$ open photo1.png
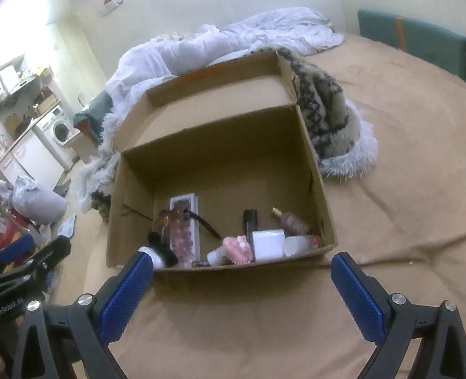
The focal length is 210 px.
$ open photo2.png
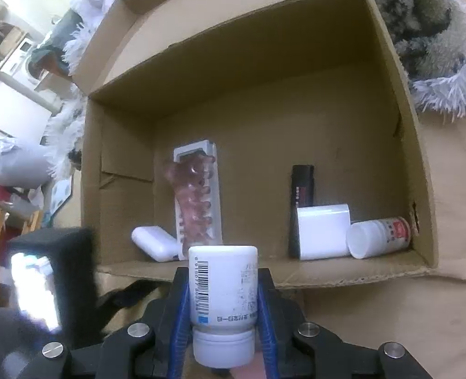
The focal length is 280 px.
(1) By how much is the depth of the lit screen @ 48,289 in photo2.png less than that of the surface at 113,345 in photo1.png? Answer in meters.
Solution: 0.116
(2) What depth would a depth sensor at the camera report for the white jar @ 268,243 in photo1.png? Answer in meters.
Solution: 0.262
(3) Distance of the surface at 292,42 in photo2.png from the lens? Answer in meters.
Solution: 0.208
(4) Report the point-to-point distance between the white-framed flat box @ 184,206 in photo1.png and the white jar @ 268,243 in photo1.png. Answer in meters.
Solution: 0.146
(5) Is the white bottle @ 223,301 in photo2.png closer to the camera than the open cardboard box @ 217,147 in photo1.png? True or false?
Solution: True.
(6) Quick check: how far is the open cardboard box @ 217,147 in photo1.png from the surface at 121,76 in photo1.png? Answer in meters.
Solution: 0.546
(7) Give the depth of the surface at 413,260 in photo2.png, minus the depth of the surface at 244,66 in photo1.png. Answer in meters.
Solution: -0.230
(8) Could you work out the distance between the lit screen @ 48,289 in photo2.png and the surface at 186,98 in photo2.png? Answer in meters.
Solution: 0.237
